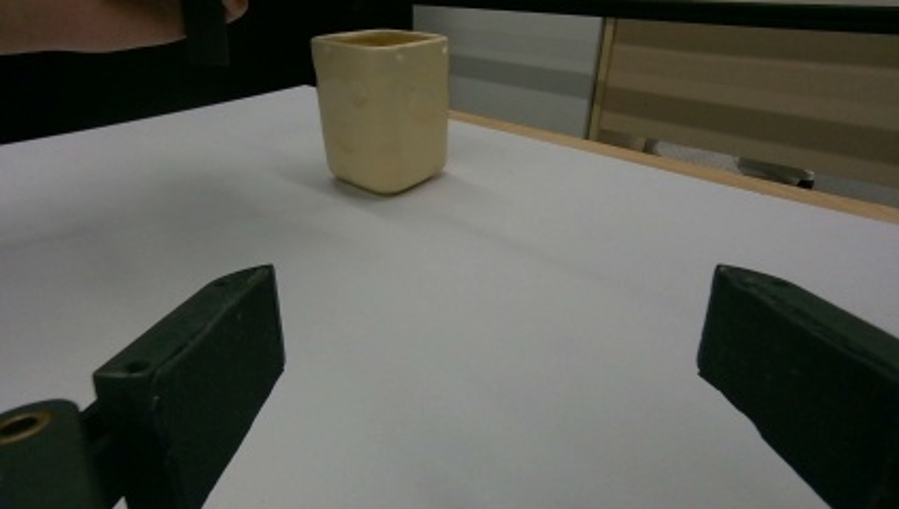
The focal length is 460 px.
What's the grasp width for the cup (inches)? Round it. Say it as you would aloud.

Four inches

